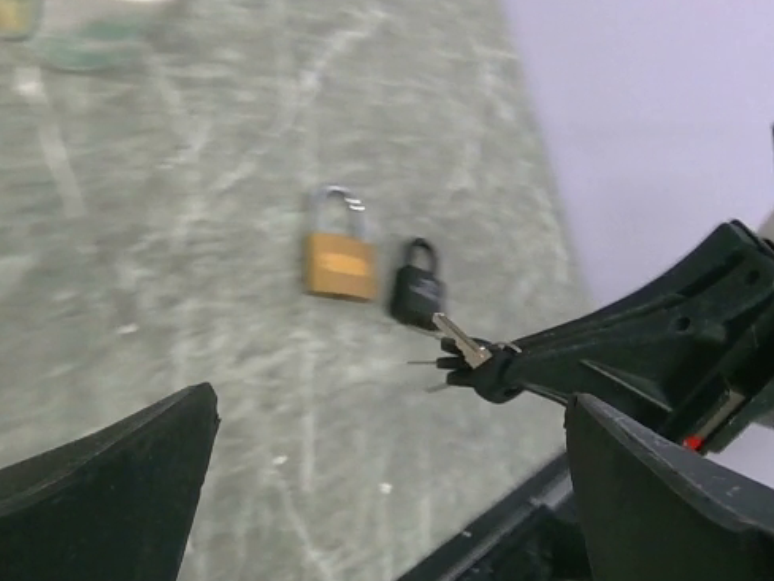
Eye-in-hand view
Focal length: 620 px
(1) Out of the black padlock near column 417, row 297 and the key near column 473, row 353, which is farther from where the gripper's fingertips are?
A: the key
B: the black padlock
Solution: B
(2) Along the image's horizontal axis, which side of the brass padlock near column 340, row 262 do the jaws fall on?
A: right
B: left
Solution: A
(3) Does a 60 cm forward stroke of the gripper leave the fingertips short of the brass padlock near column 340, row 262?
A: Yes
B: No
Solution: B
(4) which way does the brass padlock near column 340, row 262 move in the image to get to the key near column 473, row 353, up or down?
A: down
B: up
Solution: A
